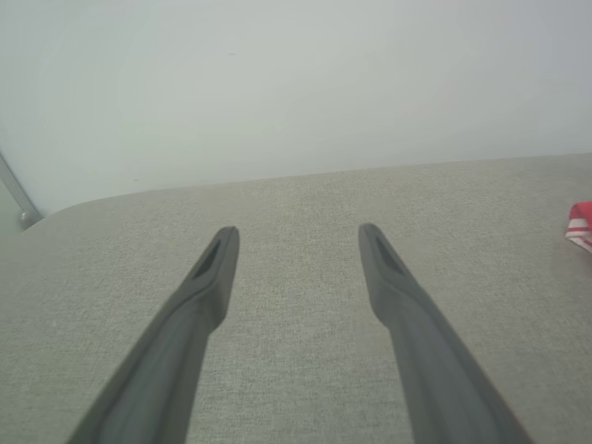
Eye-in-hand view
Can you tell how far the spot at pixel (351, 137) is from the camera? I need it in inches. roughly 24.3 in
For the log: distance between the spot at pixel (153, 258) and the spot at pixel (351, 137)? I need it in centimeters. roughly 45.3 cm
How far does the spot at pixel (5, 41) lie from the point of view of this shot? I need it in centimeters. roughly 54.5 cm
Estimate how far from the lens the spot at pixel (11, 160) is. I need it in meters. roughly 0.687 m
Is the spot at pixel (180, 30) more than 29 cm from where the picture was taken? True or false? true
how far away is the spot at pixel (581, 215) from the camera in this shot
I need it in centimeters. roughly 24.5 cm
